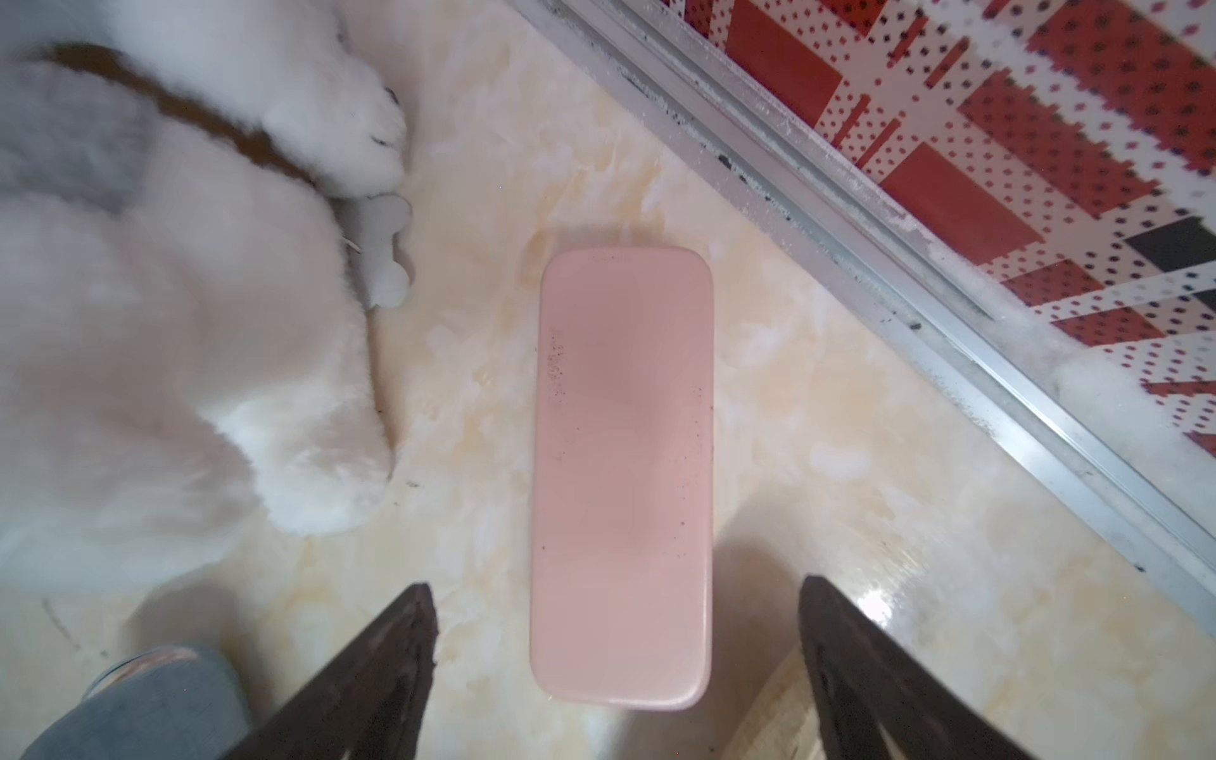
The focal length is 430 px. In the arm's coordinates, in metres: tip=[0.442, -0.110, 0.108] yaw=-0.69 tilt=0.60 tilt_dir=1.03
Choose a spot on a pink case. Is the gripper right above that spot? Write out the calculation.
Pink case: pixel (623, 460)
Where the gripper would land: (631, 541)
Error right in the picture ≈ -0.003 m
Error up in the picture ≈ 0.029 m
Picture right, in the arm's axes = (cos(yaw), sin(yaw)) = (cos(-0.69), sin(-0.69)) = (0.771, -0.637)
Picture up, in the arm's axes = (-sin(yaw), cos(yaw)) = (0.637, 0.771)
Move = error right * picture right + error up * picture up = -0.003 * (0.771, -0.637) + 0.029 * (0.637, 0.771) = (0.016, 0.024) m
Goal = tip + move = (0.442, -0.110) + (0.016, 0.024) = (0.458, -0.086) m
Distance to move = sqrt(0.016^2 + 0.024^2) = 0.029 m
Lined up (within 0.02 m)? 0.029 >= 0.02, so no
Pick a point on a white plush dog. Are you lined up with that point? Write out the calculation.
White plush dog: pixel (164, 362)
Where the gripper would land: (631, 541)
Error right in the picture ≈ -0.118 m
Error up in the picture ≈ 0.055 m
Picture right, in the arm's axes = (cos(yaw), sin(yaw)) = (cos(-0.69), sin(-0.69)) = (0.771, -0.637)
Picture up, in the arm's axes = (-sin(yaw), cos(yaw)) = (0.637, 0.771)
Move = error right * picture right + error up * picture up = -0.118 * (0.771, -0.637) + 0.055 * (0.637, 0.771) = (-0.056, 0.118) m
Goal = tip + move = (0.442, -0.110) + (-0.056, 0.118) = (0.386, 0.008) m
Distance to move = sqrt((-0.056)^2 + 0.118^2) = 0.131 m
Lined up (within 0.02 m)? 0.131 >= 0.02, so no
